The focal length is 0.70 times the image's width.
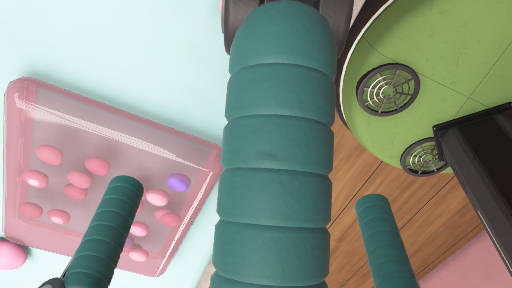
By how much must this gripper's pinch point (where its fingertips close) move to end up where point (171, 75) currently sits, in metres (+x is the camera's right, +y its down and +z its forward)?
(-0.055, -0.042, 0.103)

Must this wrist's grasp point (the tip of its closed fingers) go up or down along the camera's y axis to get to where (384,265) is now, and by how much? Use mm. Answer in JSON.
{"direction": "down", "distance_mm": 43}

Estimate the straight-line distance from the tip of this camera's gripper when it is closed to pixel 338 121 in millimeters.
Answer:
1072

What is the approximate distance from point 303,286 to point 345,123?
0.998m

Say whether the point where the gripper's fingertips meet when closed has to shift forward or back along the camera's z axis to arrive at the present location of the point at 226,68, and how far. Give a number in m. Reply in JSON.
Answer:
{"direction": "forward", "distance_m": 0.099}

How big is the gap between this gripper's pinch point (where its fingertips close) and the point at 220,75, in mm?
113

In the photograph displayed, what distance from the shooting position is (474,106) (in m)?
0.833

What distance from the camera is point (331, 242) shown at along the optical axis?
159.0 cm

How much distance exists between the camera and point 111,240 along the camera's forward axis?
122mm

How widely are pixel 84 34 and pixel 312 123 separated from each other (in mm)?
218

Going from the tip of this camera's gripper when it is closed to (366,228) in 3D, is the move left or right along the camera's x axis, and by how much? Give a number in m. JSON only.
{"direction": "right", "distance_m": 0.042}

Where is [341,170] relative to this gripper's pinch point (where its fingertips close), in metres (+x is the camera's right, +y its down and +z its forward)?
(0.308, 0.098, 1.176)

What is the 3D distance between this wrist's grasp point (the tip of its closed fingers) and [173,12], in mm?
116

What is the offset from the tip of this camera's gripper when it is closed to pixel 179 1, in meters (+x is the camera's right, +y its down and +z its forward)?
(-0.043, -0.078, 0.073)

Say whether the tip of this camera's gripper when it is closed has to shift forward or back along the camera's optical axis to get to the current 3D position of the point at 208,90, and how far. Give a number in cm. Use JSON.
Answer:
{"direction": "forward", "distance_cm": 11.0}

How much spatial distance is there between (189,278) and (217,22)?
29.0 centimetres

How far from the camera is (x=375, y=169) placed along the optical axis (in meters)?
1.300

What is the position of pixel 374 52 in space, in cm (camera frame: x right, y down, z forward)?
(25.1, -19.4, 76.8)

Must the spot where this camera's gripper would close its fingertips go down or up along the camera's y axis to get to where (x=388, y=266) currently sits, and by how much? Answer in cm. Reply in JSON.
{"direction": "down", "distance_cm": 4.3}

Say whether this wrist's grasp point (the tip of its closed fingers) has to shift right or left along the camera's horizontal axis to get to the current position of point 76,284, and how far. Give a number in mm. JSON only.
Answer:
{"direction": "left", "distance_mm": 54}
